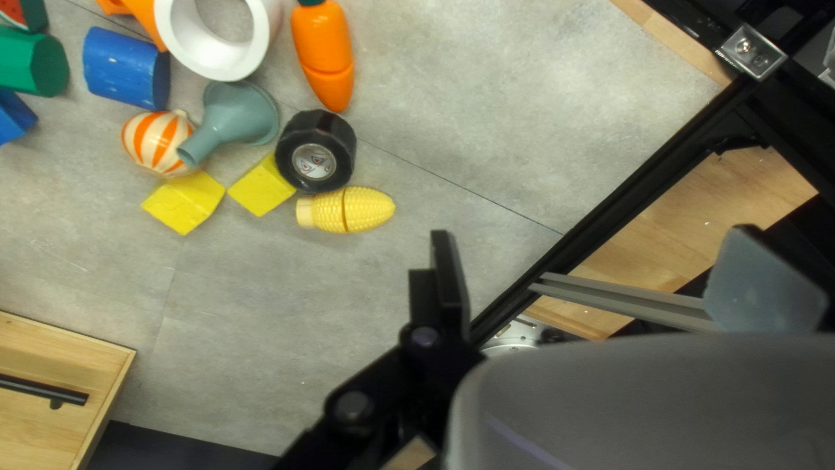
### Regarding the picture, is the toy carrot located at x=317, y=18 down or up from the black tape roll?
up

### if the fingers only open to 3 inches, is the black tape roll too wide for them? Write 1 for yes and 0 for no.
0

